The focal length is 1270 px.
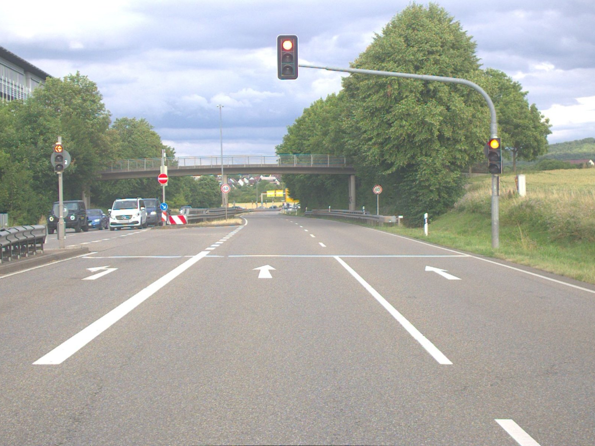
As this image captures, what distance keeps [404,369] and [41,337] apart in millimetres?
4452

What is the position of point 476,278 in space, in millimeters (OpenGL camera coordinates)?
(3449, -1057, -24591)

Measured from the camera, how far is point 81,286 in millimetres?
21882

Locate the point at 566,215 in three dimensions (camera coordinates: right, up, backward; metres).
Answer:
(9.49, 0.27, -45.12)

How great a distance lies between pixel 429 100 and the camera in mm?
79552

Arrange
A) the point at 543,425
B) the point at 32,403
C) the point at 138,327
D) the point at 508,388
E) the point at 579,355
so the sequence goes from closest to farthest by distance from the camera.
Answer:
the point at 543,425 < the point at 32,403 < the point at 508,388 < the point at 579,355 < the point at 138,327

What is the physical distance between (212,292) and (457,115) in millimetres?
57158

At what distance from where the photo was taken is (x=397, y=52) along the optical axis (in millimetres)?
77309

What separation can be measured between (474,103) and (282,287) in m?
55.5

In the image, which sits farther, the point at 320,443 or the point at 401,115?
the point at 401,115

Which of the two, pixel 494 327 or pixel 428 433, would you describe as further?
pixel 494 327

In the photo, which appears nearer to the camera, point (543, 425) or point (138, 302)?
point (543, 425)

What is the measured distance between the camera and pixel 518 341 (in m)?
13.9

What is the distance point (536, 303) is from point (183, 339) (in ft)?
23.1

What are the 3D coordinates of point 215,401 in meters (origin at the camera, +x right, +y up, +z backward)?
(-0.61, -1.32, -9.50)

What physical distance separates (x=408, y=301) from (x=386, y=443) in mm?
10910

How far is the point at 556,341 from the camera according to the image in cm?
1384

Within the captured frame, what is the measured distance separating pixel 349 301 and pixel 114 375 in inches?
322

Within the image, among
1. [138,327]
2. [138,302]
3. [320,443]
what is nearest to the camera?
[320,443]

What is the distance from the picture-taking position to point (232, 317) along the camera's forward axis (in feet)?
52.7

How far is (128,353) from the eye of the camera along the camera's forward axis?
12499 millimetres

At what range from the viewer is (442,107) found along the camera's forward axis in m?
75.3

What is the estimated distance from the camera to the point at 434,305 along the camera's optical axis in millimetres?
18165
